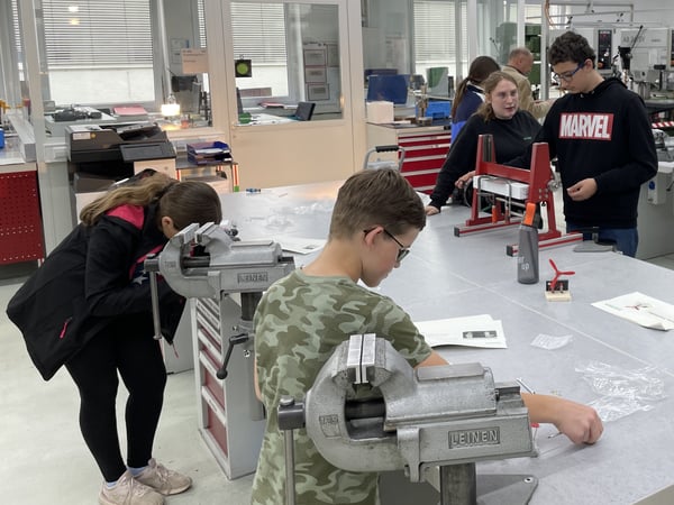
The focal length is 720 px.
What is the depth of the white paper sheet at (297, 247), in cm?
287.5
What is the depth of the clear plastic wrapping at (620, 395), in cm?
158.5
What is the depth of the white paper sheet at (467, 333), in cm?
193.1
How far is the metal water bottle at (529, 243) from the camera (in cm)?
233.6
